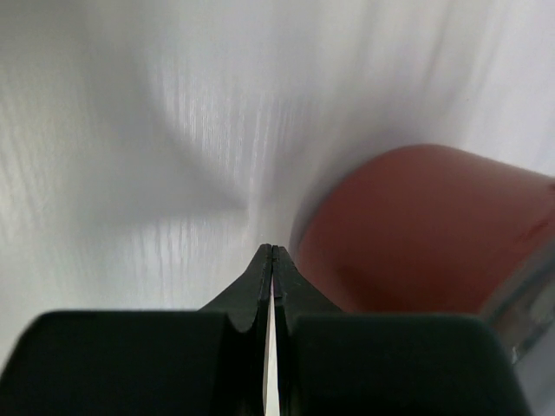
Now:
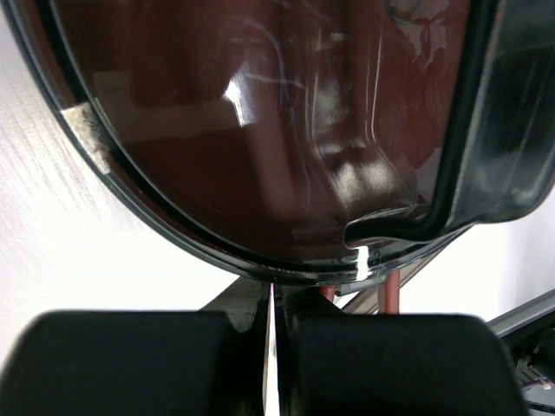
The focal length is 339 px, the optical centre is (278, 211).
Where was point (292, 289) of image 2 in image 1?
on the gripper
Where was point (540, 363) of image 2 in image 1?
out of view
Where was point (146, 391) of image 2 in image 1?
on the gripper
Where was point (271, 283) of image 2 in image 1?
on the gripper
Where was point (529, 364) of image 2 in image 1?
out of view
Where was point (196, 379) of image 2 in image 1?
on the gripper
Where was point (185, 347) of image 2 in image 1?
on the gripper
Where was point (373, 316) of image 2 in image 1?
on the gripper
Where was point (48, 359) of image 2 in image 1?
on the gripper
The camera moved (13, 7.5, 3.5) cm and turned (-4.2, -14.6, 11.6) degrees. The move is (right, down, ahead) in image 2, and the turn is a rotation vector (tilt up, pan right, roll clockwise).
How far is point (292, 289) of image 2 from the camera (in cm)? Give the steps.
Match in image 1: it moves with the camera, so can't triangulate
Estimated depth ≈ 9.6 cm
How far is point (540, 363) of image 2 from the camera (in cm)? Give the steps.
Match in image 1: out of view, so can't triangulate
Estimated depth ≈ 37.9 cm
